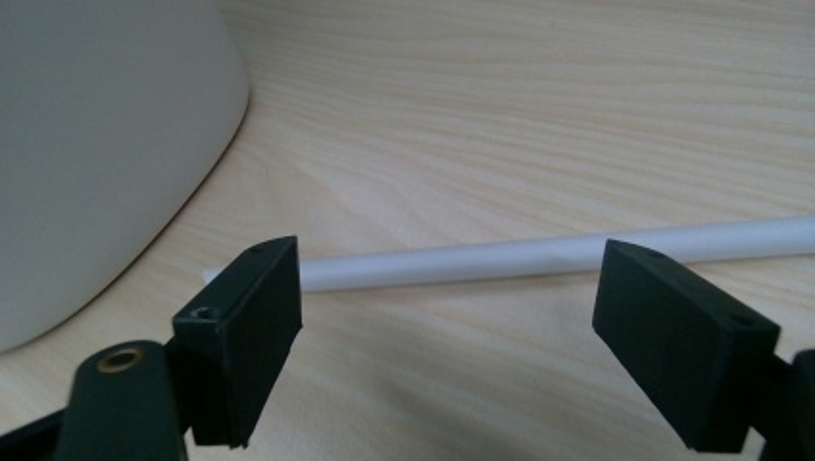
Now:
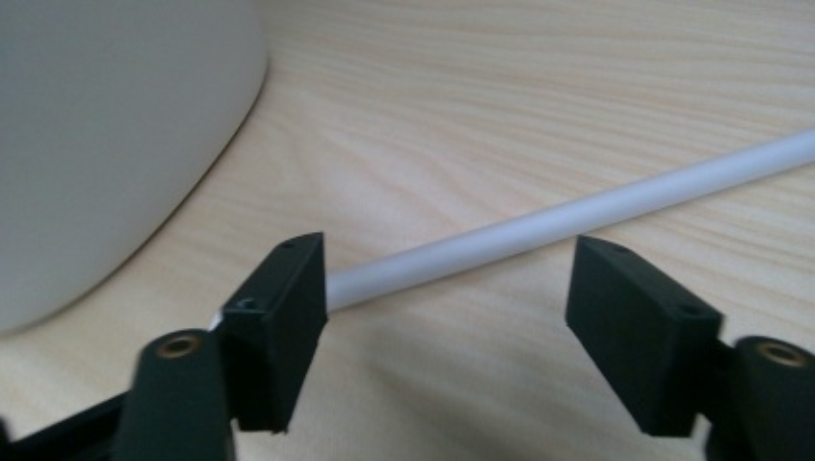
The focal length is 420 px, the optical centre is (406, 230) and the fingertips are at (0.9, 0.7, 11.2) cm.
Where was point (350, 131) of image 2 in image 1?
[321, 161]
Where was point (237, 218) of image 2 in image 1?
[211, 245]
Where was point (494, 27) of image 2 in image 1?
[465, 57]
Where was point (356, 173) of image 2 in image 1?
[323, 202]
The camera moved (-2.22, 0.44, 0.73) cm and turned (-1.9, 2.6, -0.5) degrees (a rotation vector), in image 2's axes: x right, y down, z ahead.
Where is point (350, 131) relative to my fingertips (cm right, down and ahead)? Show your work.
Same point in image 1: (321, 161)
Lens distortion: small
Corrected for the turn = (321, 161) rotated by (1.9, -2.6, 0.5) degrees = (301, 145)
Shift in x = 301 − 350 = -49 px
Pixels from centre = 301 − 406 = -105 px
Depth = (focal length × move right − pixels from centre × move ahead) ÷ shift = (420 × (-2.22) − (-105) × 0.73) ÷ (-49) = (-932.4 − (-76.65)) ÷ (-49) = -855.75 ÷ (-49) = 17.5 cm
Right of the camera = (x − centre x) × depth ÷ focal length = (350 − 406) × 17.5 ÷ 420 = -2.3 cm
Down from the camera = (y − centre y) × depth ÷ focal length = (131 − 230) × 17.5 ÷ 420 = -4.1 cm
Offset = (right, down, depth) − fingertips = (-2.3, -4.1, 17.5) − (0.9, 0.7, 11.2) = (-3.2, -4.8, 6.3) cm
Is that point where the fingertips would close? no
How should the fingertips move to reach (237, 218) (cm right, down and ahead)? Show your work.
Same point in image 1: (211, 245)
Lens distortion: small
Corrected for the turn = (211, 245) rotated by (1.9, -2.6, 0.5) degrees = (187, 229)
Shift in x = 187 − 237 = -50 px
Pixels from centre = 187 − 406 = -219 px
Depth = (focal length × move right − pixels from centre × move ahead) ÷ shift = (420 × (-2.22) − (-219) × 0.73) ÷ (-50) = (-932.4 − (-159.87)) ÷ (-50) = -772.53 ÷ (-50) = 15.5 cm
Right of the camera = (x − centre x) × depth ÷ focal length = (237 − 406) × 15.5 ÷ 420 = -6.2 cm
Down from the camera = (y − centre y) × depth ÷ focal length = (218 − 230) × 15.5 ÷ 420 = -0.4 cm
Offset = (right, down, depth) − fingertips = (-6.2, -0.4, 15.5) − (0.9, 0.7, 11.2) = (-7.1, -1.1, 4.3) cm
Is that point where the fingertips would close? no
